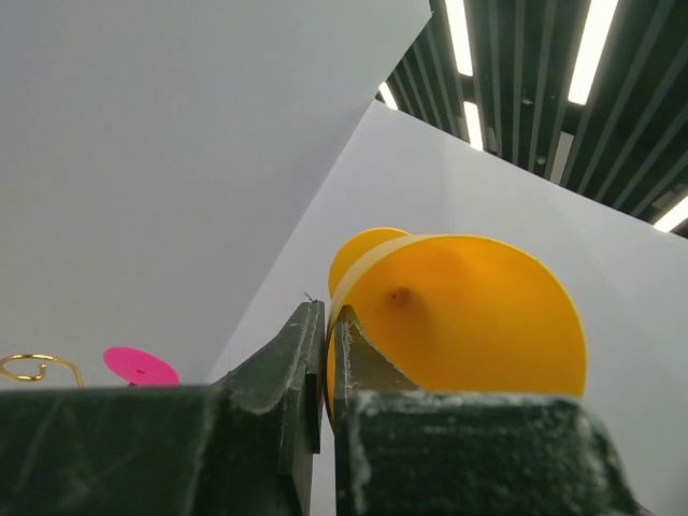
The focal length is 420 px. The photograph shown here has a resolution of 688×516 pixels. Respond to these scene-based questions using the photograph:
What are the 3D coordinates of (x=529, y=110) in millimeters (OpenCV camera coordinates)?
(1216, -1022, 2809)

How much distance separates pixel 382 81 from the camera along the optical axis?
1060 millimetres

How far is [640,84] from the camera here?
2100 mm

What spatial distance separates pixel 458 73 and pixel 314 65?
2.298 metres

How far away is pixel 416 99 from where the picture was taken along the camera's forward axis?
11.436 ft

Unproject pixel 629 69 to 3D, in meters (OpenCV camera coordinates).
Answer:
(1.382, -0.949, 2.046)

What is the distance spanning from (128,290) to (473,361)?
0.742 metres

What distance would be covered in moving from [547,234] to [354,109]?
538mm

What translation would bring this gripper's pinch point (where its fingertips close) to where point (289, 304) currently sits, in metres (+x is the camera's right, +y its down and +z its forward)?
(-0.144, 0.091, 0.917)

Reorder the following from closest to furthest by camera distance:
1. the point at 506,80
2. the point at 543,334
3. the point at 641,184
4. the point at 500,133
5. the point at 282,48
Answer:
1. the point at 543,334
2. the point at 282,48
3. the point at 506,80
4. the point at 641,184
5. the point at 500,133

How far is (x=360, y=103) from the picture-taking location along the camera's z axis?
3.398 ft

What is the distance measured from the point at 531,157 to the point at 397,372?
371.0 cm

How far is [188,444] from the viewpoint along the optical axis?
0.103ft

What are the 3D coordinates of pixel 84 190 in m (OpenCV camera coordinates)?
(-0.385, -0.104, 0.608)

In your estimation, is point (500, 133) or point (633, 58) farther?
point (500, 133)

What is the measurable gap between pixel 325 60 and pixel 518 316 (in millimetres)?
829

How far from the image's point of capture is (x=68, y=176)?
58.1 centimetres

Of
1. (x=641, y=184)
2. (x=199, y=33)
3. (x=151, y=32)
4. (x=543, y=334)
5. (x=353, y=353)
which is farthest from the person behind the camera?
(x=641, y=184)

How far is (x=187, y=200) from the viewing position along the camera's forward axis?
2.517ft

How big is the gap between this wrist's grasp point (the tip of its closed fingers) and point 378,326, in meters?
0.053

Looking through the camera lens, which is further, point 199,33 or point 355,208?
point 355,208

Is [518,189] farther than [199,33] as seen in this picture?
Yes

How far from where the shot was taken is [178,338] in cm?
94.4

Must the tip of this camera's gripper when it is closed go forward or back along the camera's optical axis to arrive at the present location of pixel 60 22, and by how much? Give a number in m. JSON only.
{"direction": "forward", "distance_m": 0.336}

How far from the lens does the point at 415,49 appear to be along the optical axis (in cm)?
280.8

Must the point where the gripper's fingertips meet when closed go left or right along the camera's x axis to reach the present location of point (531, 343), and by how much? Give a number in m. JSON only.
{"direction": "right", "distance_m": 0.074}

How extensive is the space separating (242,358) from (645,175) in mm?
2942
